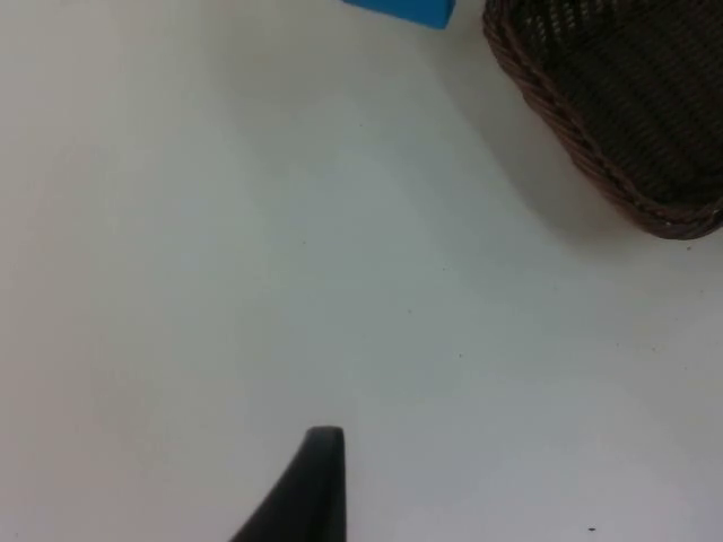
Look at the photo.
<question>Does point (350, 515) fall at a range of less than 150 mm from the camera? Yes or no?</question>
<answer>No.</answer>
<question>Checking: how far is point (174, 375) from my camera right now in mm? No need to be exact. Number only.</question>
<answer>402</answer>
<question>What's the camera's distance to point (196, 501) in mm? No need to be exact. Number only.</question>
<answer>378</answer>
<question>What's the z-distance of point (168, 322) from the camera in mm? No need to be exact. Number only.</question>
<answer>414</answer>
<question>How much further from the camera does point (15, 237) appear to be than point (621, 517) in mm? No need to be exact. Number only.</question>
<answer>57</answer>
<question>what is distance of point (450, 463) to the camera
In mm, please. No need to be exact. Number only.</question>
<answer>385</answer>
